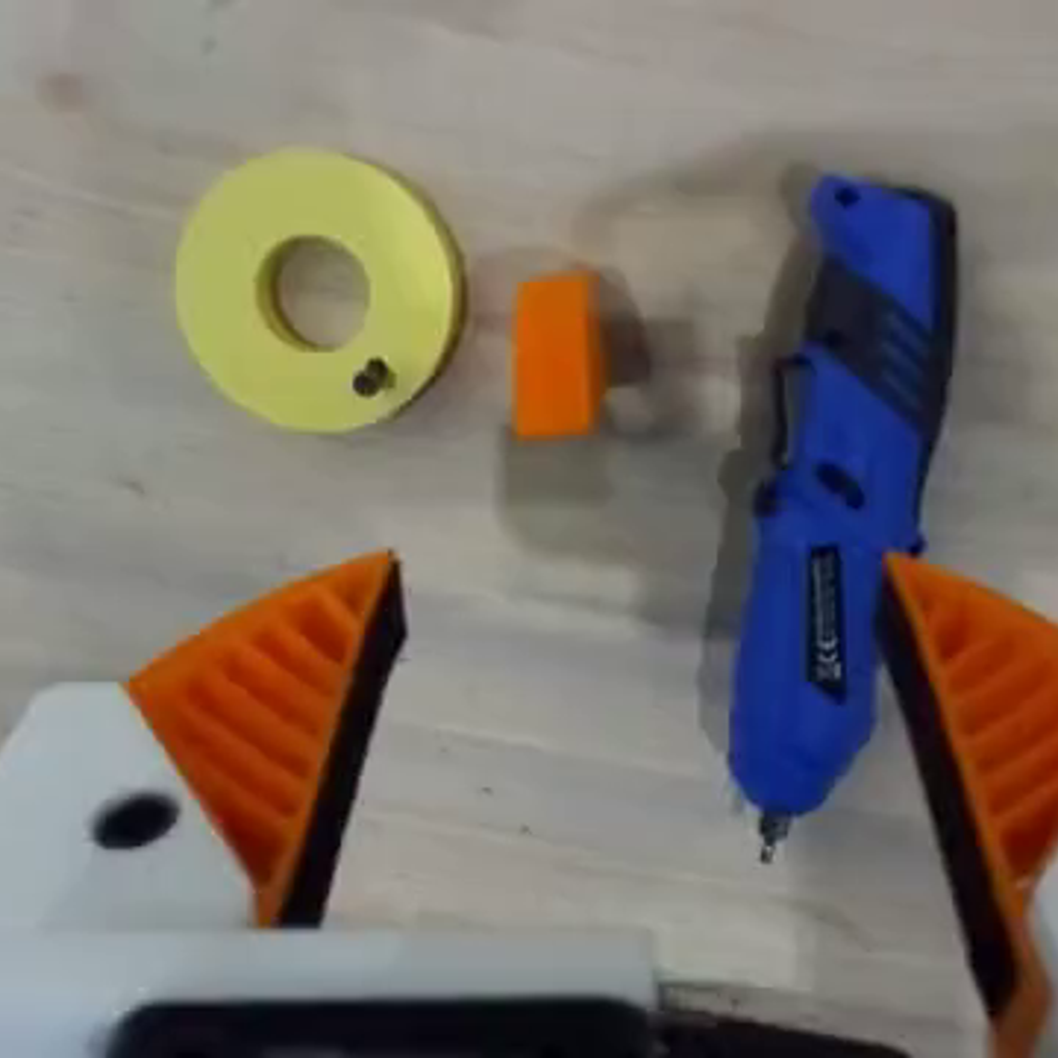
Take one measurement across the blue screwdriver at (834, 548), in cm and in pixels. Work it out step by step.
True size ≈ 20.1 cm
Edges: (792, 822), (890, 189)
Size in pixels = √((890 - 792)² + (822 - 189)²) = 641 px
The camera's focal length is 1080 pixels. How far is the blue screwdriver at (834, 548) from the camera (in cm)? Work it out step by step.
Depth = focal length × true size / size in pixels = 1080 × 20.1 / 641 = 33.9 cm
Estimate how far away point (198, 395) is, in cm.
36.5
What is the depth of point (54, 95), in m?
0.34
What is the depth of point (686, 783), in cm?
39.4
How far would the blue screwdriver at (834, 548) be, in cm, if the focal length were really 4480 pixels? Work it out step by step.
Depth = focal length × true size / size in pixels = 4480 × 20.1 / 641 = 140.5 cm
